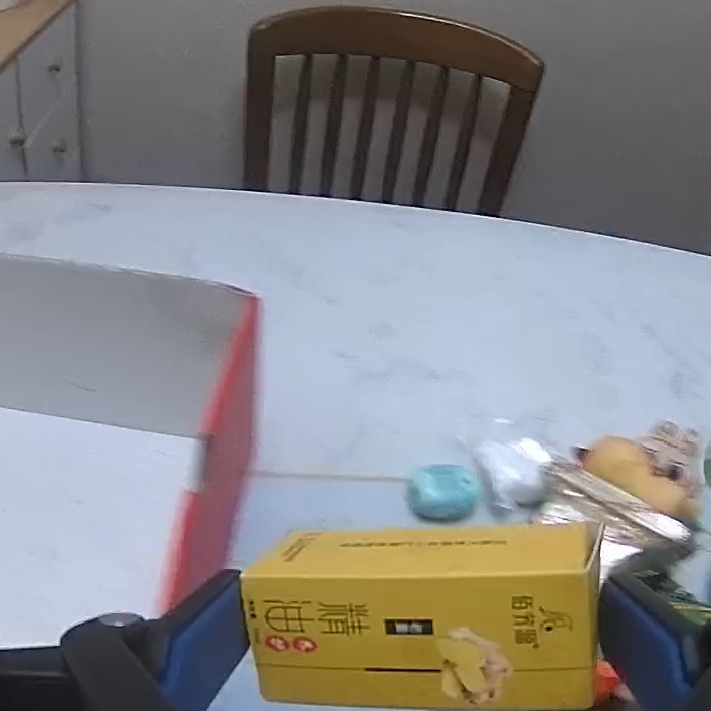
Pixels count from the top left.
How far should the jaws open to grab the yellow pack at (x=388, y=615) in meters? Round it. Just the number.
0.04

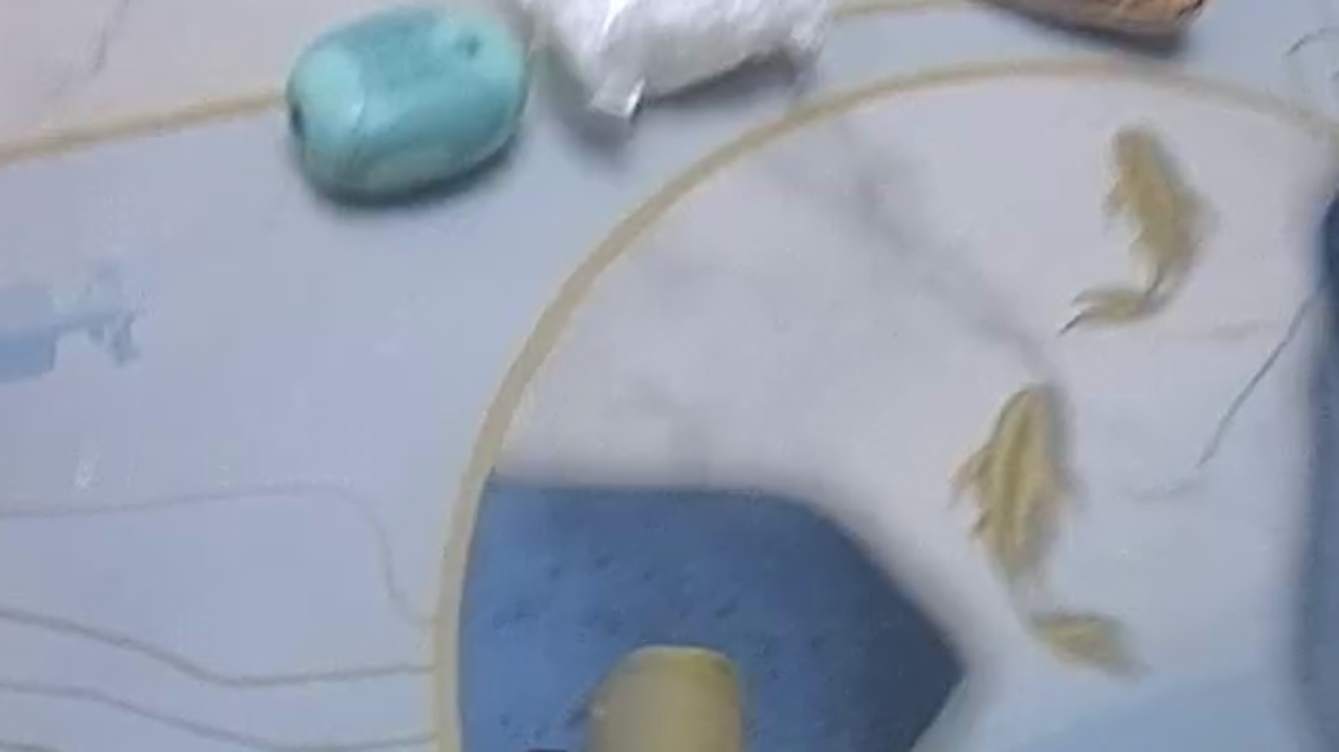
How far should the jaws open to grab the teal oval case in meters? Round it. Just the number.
0.04

